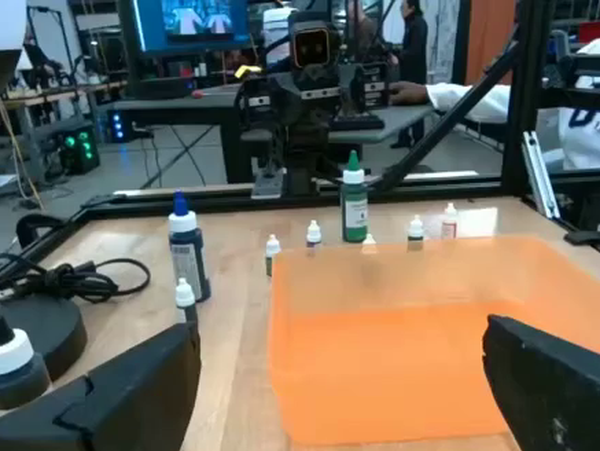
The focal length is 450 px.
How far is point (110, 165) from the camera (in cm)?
403.1
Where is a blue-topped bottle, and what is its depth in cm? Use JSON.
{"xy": [186, 234], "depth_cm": 44.7}
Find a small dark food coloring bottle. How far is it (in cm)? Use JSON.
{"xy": [14, 382], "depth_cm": 24.5}
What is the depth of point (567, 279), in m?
0.355
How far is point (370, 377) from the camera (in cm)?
27.1
